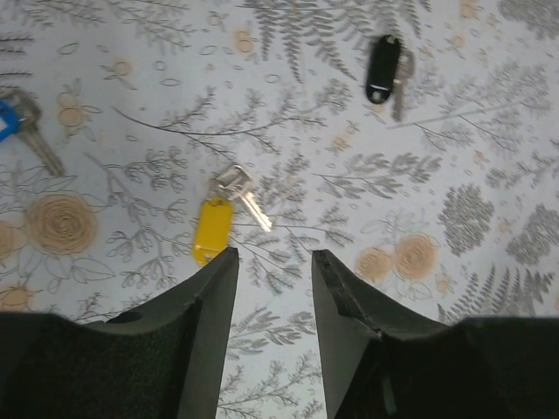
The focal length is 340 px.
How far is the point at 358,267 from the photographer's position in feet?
0.89

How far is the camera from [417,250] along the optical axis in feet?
0.93

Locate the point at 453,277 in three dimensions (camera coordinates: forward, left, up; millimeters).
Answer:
(300, -153, -56)

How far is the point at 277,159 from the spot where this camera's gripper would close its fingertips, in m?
0.11

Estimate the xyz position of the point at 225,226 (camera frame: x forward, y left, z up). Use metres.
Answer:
(0.232, 0.038, -0.009)

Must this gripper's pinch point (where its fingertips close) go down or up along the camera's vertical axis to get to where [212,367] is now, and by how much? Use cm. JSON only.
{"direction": "down", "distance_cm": 2.5}

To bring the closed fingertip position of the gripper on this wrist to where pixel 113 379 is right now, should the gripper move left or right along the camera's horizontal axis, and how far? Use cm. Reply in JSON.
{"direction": "left", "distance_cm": 1.9}

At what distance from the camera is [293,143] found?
24.1 centimetres

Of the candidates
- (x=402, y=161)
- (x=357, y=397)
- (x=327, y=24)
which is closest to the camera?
(x=357, y=397)

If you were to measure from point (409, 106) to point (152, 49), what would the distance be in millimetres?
188

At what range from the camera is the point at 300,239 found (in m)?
0.25

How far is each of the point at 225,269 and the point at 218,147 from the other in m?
0.13

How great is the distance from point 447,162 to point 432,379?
0.899ft

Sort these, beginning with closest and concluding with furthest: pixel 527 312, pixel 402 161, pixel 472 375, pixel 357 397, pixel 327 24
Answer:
pixel 472 375 → pixel 357 397 → pixel 327 24 → pixel 402 161 → pixel 527 312

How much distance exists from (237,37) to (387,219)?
173 mm

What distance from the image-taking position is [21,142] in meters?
0.20

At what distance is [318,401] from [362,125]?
22.5 centimetres

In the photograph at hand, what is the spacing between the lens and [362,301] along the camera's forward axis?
88 millimetres

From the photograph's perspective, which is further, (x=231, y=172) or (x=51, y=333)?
(x=231, y=172)

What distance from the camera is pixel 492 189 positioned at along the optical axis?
0.30 m

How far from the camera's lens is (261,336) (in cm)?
25.6

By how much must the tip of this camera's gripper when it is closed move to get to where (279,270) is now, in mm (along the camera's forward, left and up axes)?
(103, -2, -23)

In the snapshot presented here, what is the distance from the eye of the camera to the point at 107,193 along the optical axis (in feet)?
0.69

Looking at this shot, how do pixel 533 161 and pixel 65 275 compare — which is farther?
pixel 533 161

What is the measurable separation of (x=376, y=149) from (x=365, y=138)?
0.043 ft

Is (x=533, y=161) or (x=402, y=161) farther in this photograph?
(x=533, y=161)

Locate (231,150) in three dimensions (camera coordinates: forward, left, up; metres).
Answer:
(0.229, 0.034, 0.043)
